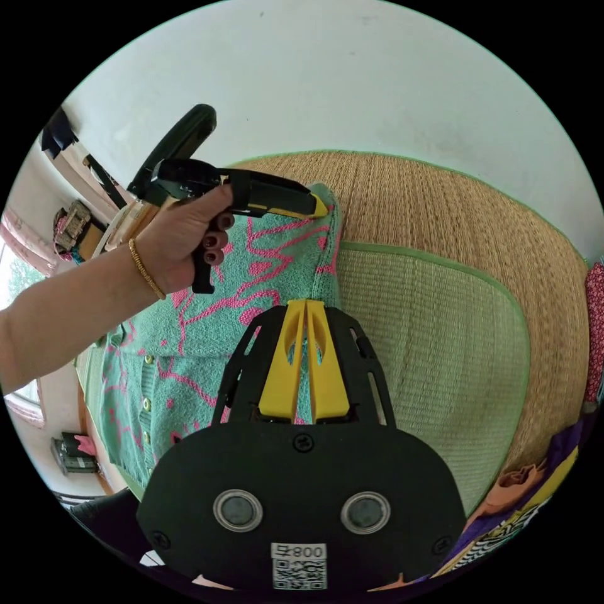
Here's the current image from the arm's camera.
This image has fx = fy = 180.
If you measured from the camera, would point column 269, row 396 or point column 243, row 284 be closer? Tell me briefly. Should be point column 269, row 396.
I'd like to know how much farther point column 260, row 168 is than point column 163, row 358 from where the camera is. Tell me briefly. 0.131 m.
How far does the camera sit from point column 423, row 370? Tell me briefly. Looks like 0.154 m.
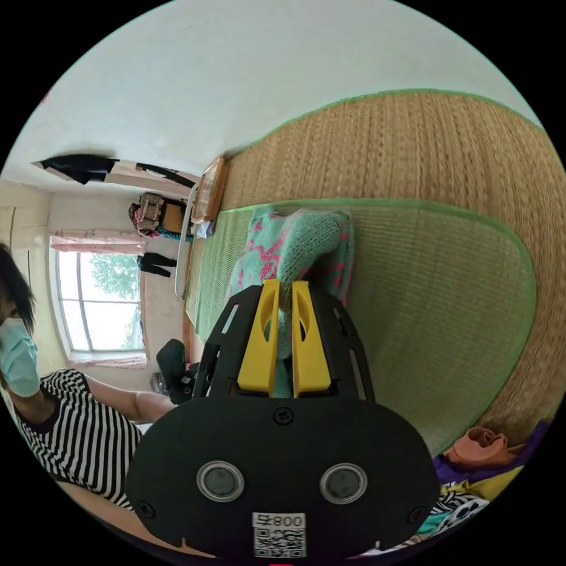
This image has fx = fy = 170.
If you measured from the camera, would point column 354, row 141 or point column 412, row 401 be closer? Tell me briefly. Should be point column 412, row 401.
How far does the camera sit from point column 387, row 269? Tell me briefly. Looks like 0.220 m.
